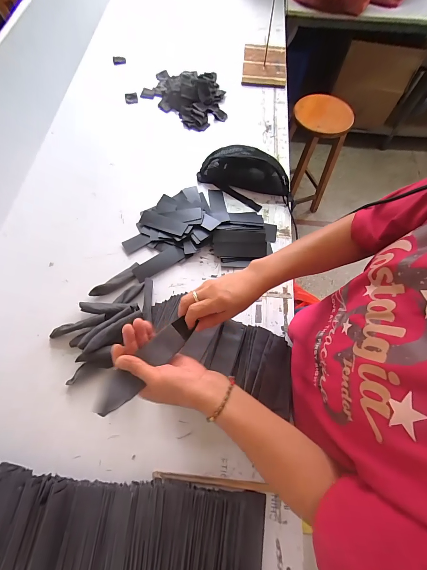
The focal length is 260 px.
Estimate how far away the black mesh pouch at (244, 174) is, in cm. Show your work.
Edges: (207, 157), (291, 200)
Actual span ≈ 30.5 cm
Span in pixels = √((291 - 207)² + (200 - 157)²) = 94 px
Distance = focal length × actual span / span in pixels = 260 × 30.5 / 94 = 84.4 cm
